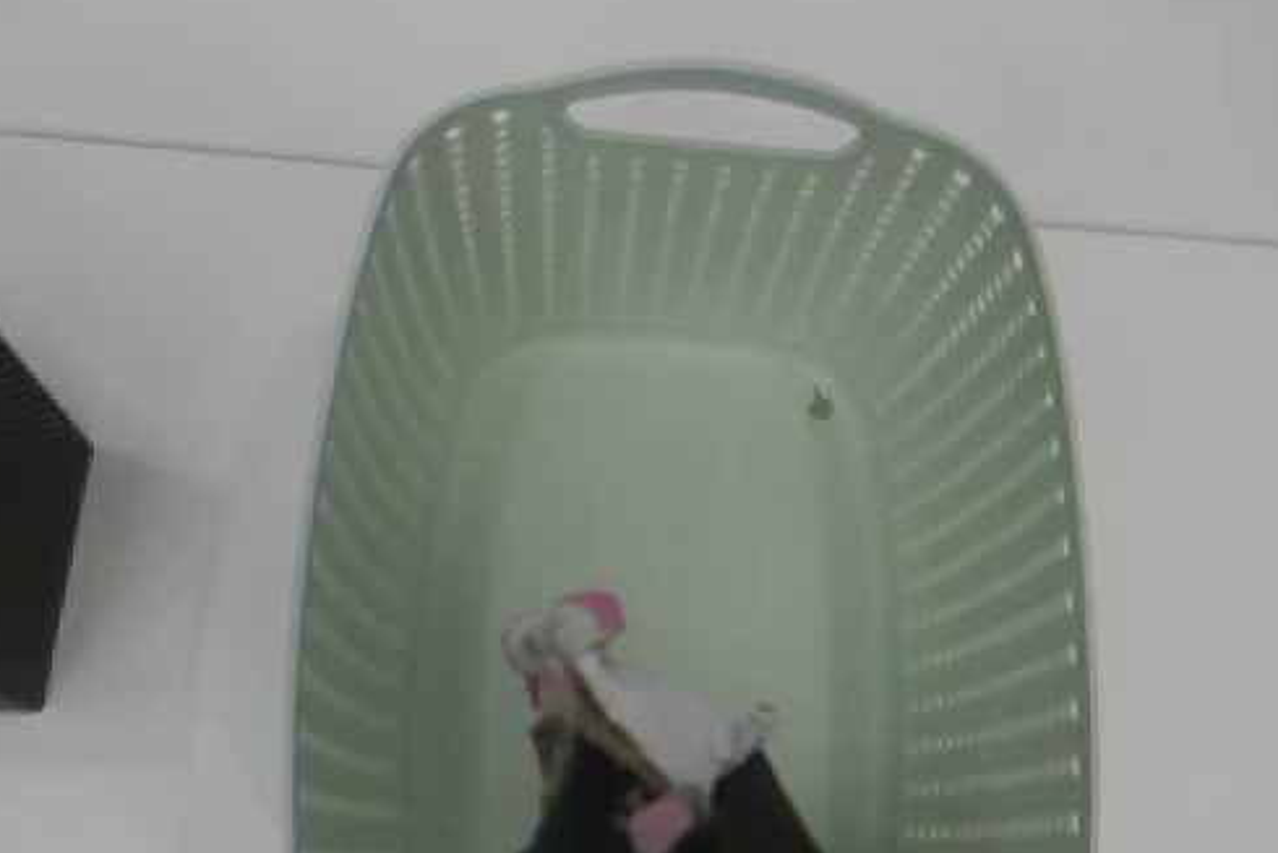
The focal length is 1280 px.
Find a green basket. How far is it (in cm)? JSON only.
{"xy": [981, 726], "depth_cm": 29.8}
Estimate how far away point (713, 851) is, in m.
0.097
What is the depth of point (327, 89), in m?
0.383
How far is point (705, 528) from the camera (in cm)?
35.2
